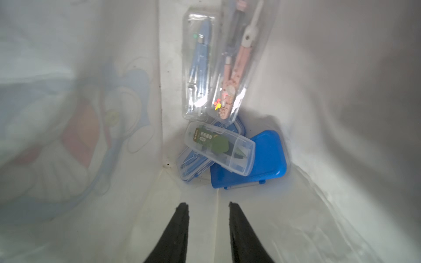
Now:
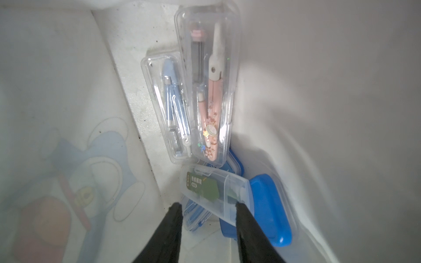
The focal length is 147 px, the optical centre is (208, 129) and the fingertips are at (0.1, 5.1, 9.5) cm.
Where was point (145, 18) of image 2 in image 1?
out of view
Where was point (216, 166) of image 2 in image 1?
[225, 125]
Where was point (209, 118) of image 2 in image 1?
[231, 80]
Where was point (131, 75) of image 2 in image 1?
[169, 26]
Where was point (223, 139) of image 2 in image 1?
[238, 101]
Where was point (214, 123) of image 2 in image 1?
[235, 84]
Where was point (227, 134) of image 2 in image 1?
[242, 98]
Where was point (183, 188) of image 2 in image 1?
[189, 141]
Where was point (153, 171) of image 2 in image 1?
[162, 122]
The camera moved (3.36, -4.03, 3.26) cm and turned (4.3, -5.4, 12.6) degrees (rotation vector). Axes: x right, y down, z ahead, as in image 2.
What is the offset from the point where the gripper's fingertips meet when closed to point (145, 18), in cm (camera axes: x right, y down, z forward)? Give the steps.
Match in image 1: out of view, so can't triangulate
Depth ≈ 13.6 cm
Right of the camera ≈ -5.8 cm
Down from the camera ≈ -9.5 cm
Offset = (right, down, depth) - fingertips = (-5.8, -9.5, 13.6) - (0.1, 5.1, 9.5) = (-5.9, -14.6, 4.1) cm
Between the fingers? no
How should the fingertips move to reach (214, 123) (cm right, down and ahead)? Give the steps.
Match in image 1: (235, 84)
Lens distortion: small, but non-square pixels can throw off triangulation
Depth ≈ 16.0 cm
Right of the camera = (x - centre x) * depth / focal length = (214 - 208) * 16.0 / 147 = 0.7 cm
Down from the camera = (y - centre y) * depth / focal length = (123 - 129) * 16.0 / 147 = -0.7 cm
Offset = (right, down, depth) - fingertips = (0.7, -0.7, 16.0) - (0.1, 5.1, 9.5) = (0.6, -5.8, 6.5) cm
Between the fingers? no
